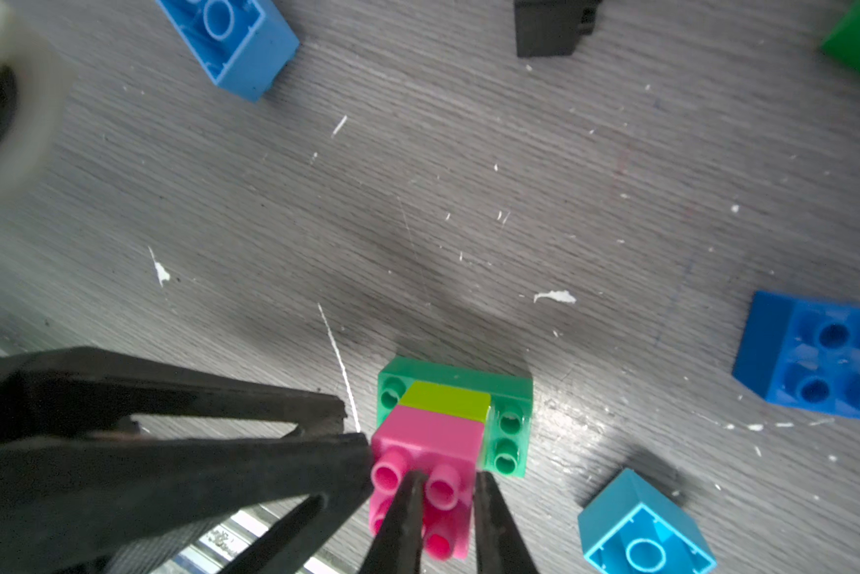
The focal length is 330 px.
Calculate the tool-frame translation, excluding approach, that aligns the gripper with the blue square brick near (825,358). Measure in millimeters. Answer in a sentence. The in-plane displacement from the gripper axis to the blue square brick near (825,358) amounts to 110 mm to the right and 29 mm up.
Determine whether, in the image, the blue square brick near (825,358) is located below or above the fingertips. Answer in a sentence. The blue square brick near (825,358) appears above the fingertips in the image.
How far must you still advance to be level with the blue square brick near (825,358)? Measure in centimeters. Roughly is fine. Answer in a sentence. Moving straight along its axis, the tool tip reaches the level of the blue square brick near (825,358) after 2 cm.
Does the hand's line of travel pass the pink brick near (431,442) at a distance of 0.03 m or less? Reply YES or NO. YES
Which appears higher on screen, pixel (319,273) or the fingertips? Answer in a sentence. In the photo, pixel (319,273) appears higher than the fingertips.
